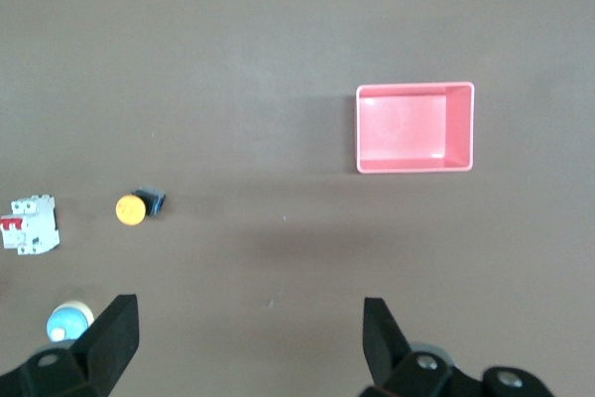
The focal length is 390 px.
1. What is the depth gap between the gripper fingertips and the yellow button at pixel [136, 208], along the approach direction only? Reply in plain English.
The yellow button at pixel [136, 208] lies ahead of the gripper tips, along the gripper axis, by 33.0 centimeters.
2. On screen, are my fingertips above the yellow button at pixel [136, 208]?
No.
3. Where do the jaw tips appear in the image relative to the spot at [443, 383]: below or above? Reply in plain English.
The jaw tips appear above the spot at [443, 383] in the image.
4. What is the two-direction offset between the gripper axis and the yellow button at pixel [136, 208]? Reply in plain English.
In the end effector's frame, pointing the fingers straight at the yellow button at pixel [136, 208] calls for a shift of 17.2 centimeters to the left and 3.2 centimeters down.
